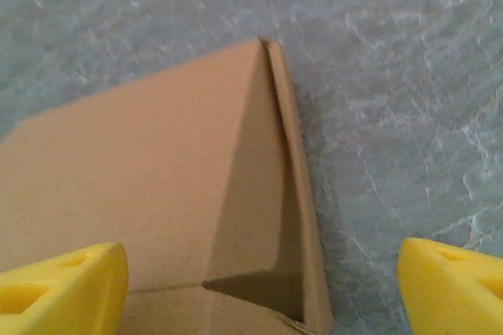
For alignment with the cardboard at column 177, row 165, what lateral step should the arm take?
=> Left: 3 centimeters.
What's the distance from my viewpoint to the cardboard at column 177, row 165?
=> 14 centimeters.
